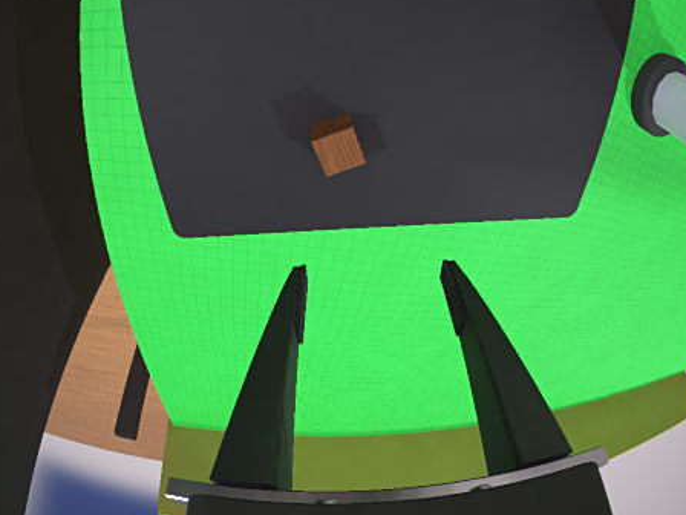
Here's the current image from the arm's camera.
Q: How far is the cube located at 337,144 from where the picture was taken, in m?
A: 0.246
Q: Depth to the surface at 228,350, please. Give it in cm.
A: 45.1
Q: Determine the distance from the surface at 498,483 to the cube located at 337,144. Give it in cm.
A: 22.3
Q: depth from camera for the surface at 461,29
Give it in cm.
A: 22.0
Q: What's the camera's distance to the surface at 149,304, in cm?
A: 38.4
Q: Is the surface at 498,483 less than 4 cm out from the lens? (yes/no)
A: no
